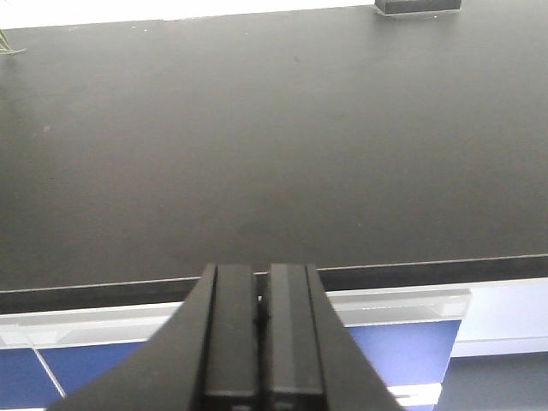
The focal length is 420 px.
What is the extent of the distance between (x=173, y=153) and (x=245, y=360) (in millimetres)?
360

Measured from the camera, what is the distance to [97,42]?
0.772 m

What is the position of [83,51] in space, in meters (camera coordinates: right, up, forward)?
(-0.306, 0.229, 0.724)

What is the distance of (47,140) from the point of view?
0.467 meters

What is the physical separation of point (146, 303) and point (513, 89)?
462 millimetres

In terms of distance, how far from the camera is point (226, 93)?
0.543 meters

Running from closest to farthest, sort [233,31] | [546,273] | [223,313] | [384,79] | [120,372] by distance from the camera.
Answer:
[120,372] < [223,313] < [546,273] < [384,79] < [233,31]

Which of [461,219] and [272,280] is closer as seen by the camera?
[272,280]

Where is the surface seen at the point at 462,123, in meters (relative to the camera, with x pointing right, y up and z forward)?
(0.203, 0.064, 0.435)

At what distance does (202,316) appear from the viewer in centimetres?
9.2

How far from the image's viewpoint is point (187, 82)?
583mm

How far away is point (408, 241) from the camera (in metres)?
0.303

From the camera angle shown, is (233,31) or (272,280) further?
(233,31)

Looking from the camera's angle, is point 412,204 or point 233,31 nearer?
point 412,204

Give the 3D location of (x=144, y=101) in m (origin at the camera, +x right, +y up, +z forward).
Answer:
(-0.152, 0.108, 0.538)

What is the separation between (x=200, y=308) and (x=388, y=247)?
9.02 inches

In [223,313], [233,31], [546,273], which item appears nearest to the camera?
[223,313]

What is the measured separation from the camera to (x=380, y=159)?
0.391 m

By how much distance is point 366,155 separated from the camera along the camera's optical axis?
39.9 cm

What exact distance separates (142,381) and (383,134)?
1.291 ft

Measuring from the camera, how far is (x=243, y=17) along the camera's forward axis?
2.922 ft

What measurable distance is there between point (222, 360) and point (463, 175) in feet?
1.103

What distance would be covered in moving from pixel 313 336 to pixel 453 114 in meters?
0.427
